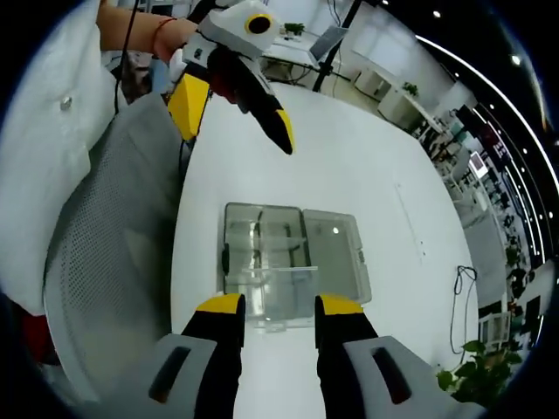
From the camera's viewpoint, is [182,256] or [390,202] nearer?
[182,256]

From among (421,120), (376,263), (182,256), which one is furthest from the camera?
(421,120)

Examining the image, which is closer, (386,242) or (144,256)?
(144,256)

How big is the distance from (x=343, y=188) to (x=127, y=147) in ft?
1.406

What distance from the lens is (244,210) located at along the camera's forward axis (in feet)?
0.892

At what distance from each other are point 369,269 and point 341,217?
0.402 feet

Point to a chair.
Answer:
(114, 236)

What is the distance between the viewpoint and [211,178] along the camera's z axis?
0.321 m

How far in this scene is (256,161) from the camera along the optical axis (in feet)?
1.213

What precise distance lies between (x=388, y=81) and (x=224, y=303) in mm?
4588

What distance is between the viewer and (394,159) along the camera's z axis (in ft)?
1.941

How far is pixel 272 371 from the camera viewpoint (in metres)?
0.195

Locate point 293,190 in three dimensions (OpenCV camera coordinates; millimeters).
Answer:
(27, -45, 362)

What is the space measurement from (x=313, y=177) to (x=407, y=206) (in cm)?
33.4

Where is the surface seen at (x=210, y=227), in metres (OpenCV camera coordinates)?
(-0.109, 0.022, 0.278)

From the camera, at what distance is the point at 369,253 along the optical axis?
34.4 centimetres

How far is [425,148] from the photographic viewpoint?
2.764 meters

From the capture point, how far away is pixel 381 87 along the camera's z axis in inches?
129.70
